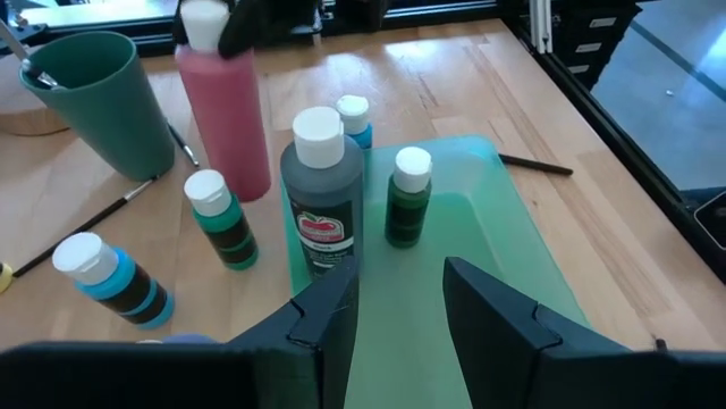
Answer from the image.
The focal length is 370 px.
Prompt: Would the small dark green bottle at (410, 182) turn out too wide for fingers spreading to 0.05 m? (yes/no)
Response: No.

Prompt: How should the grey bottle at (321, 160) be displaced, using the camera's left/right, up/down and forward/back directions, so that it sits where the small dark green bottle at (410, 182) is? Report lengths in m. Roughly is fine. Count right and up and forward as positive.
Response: +0.06, -0.01, +0.07

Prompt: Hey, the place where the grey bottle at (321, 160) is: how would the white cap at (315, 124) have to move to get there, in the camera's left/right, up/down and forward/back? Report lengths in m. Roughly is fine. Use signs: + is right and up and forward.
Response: +0.00, -0.02, +0.01

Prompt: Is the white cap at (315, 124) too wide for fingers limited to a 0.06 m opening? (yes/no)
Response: No.

